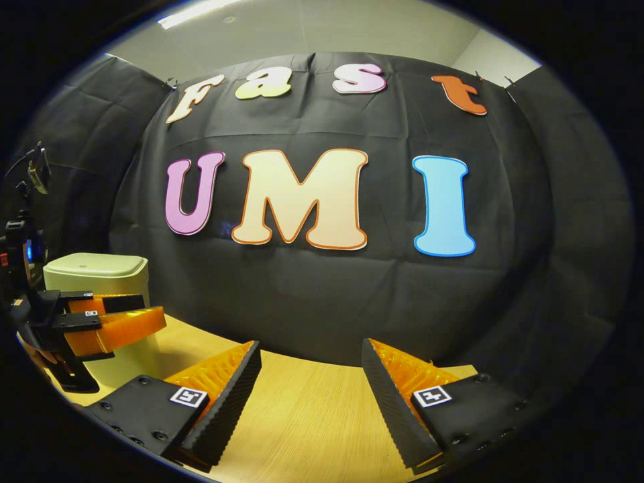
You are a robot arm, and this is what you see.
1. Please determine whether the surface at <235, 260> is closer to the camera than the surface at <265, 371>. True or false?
false
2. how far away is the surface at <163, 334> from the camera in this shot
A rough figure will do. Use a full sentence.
Relative to the camera, the surface at <163, 334> sits at a depth of 47 cm.
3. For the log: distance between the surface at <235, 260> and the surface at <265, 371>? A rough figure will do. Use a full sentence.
The distance from the surface at <235, 260> to the surface at <265, 371> is 34 cm.
